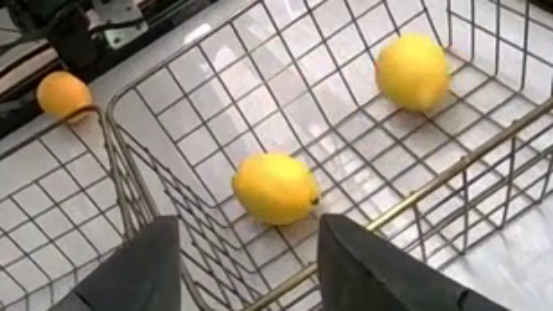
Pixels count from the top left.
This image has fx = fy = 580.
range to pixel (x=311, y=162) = 0.478 meters.
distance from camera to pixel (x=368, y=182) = 0.448 meters.
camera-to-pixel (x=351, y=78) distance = 0.525 meters.
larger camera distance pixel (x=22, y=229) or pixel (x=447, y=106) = Pixel (x=22, y=229).
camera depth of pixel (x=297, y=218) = 0.429 meters.
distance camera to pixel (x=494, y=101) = 0.457 meters.
